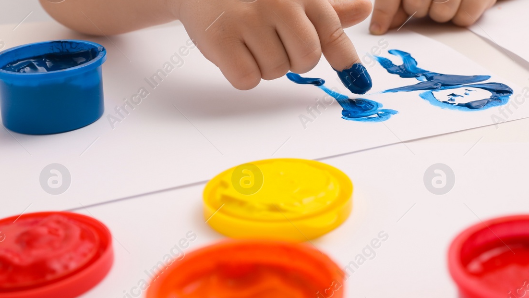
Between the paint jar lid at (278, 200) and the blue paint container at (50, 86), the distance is 0.135 meters.
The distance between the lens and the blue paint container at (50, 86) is 0.419 meters.
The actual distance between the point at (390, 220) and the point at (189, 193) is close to 0.081 meters.
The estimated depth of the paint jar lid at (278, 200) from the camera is 0.349 meters.
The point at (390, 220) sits 0.346 meters from the camera.
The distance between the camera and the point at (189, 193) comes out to 0.368 meters.
